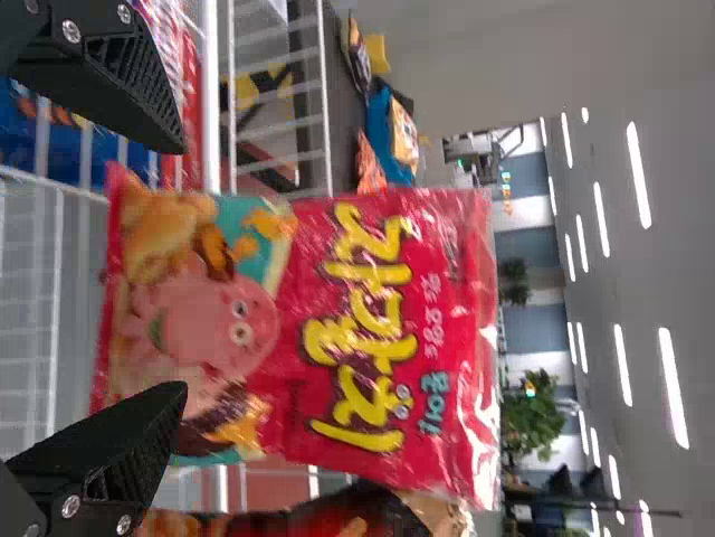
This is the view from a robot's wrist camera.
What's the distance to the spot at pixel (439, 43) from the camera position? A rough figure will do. Depth: 59 inches.
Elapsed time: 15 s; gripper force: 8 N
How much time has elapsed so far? 15 seconds
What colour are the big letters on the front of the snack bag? The big letters are yellow.
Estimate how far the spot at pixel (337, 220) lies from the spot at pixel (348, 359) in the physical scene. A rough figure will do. My estimate is 3 inches.
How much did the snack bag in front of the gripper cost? The photo doesn't show a price, so I can't tell what it cost.
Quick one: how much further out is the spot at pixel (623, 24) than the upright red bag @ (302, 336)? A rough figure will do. Estimated 48 inches.
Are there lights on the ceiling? Yes, several are lit.
